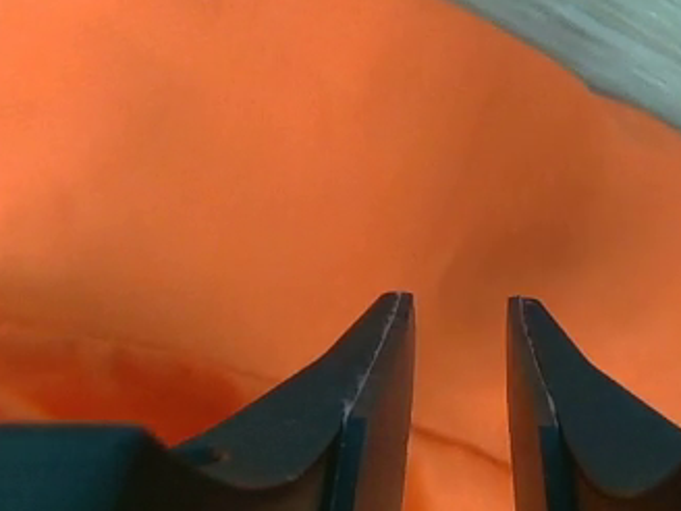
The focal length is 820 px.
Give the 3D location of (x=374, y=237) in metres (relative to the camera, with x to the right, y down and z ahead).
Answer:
(0.008, -0.004, 0.184)

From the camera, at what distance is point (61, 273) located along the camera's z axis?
0.194 metres

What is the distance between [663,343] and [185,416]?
110mm

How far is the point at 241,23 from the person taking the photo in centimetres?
17.6

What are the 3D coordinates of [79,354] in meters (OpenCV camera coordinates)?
(-0.057, 0.022, 0.193)

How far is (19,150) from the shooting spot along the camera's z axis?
0.188 meters

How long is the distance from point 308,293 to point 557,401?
0.102 m

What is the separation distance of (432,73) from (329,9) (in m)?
0.026

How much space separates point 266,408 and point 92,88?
11.1 cm

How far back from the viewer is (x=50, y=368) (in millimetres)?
192

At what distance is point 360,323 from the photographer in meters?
0.132

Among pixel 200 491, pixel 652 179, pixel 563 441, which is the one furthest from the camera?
pixel 652 179

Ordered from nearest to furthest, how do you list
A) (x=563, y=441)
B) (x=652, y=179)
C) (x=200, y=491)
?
(x=200, y=491), (x=563, y=441), (x=652, y=179)

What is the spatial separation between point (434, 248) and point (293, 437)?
0.103 meters

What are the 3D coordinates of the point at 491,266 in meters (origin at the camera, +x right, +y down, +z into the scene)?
(0.034, 0.003, 0.183)

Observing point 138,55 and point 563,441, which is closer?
point 563,441

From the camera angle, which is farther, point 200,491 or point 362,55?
point 362,55

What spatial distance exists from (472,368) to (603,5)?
0.285ft

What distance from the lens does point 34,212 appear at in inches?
7.54

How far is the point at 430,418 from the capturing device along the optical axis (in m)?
0.192

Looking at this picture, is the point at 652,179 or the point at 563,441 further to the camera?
the point at 652,179

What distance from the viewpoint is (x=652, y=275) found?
178 millimetres

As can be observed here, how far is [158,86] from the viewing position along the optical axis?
181 millimetres
